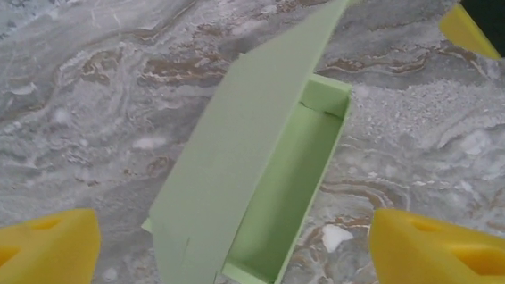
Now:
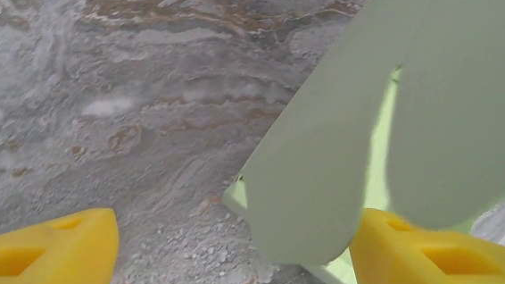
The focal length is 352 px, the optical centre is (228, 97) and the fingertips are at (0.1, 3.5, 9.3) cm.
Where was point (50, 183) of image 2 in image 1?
[108, 193]
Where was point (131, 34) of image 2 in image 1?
[173, 88]
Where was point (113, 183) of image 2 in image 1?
[145, 197]
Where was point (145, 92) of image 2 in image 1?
[176, 133]
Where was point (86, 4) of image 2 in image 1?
[146, 65]
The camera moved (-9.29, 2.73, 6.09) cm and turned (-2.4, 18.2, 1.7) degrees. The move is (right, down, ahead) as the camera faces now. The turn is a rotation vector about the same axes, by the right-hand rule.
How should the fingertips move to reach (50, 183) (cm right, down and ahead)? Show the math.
In image 1: (108, 193)
Lens distortion: small
Corrected for the turn = (108, 193) rotated by (2.4, -18.2, -1.7) degrees = (-31, 199)
Parallax in x = -31 - 50 = -81 px
Pixels from centre = -31 - 228 = -259 px
Depth = (focal length * move right - pixels from centre * move ahead) / parallax = (352 * (-9.29) - (-259) * 6.09) / (-81) = (-3270.08 - (-1577.31)) / (-81) = -1692.77 / (-81) = 20.9 cm
Right of the camera ≈ -10.7 cm
Down from the camera ≈ 5.2 cm
Offset = (right, down, depth) - fingertips = (-10.7, 5.2, 20.9) - (0.1, 3.5, 9.3) = (-10.8, 1.7, 11.6) cm
Between the fingers? no
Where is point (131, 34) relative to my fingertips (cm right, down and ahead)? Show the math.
In image 1: (173, 88)
Lens distortion: small
Corrected for the turn = (173, 88) rotated by (2.4, -18.2, -1.7) degrees = (47, 75)
Parallax in x = 47 - 131 = -84 px
Pixels from centre = 47 - 228 = -181 px
Depth = (focal length * move right - pixels from centre * move ahead) / parallax = (352 * (-9.29) - (-181) * 6.09) / (-84) = (-3270.08 - (-1102.29)) / (-84) = -2167.79 / (-84) = 25.8 cm
Right of the camera = (x - centre x) * depth / focal length = (131 - 228) * 25.8 / 352 = -7.1 cm
Down from the camera = (y - centre y) * depth / focal length = (34 - 97) * 25.8 / 352 = -4.6 cm
Offset = (right, down, depth) - fingertips = (-7.1, -4.6, 25.8) - (0.1, 3.5, 9.3) = (-7.2, -8.1, 16.5) cm
Between the fingers? no
